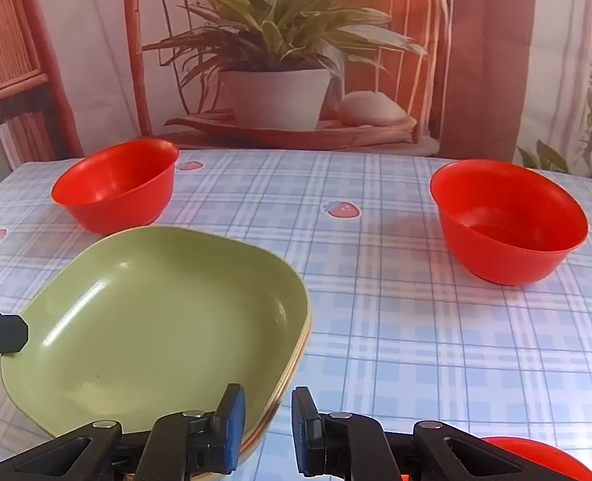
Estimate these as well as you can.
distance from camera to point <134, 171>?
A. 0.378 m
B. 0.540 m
A. 0.378 m
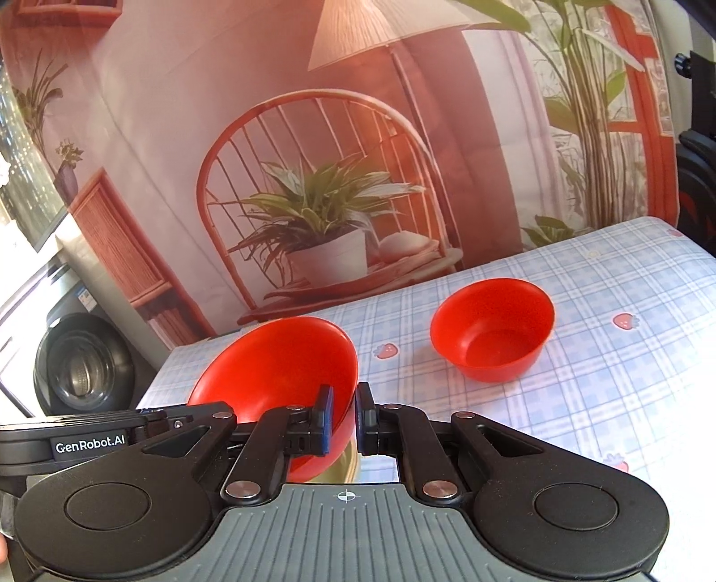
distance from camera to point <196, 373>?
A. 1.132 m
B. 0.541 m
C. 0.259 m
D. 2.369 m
B. 0.541 m
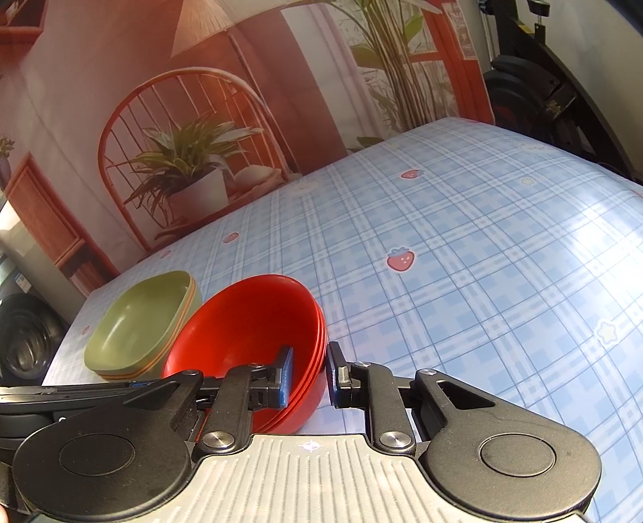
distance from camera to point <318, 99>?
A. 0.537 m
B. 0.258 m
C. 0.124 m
A. 0.537 m
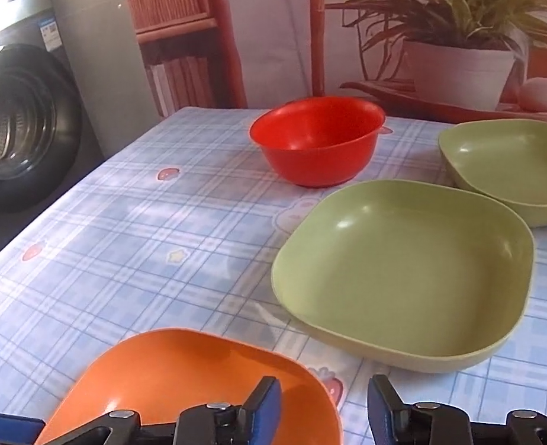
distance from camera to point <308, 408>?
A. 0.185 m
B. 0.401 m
A. 0.185 m
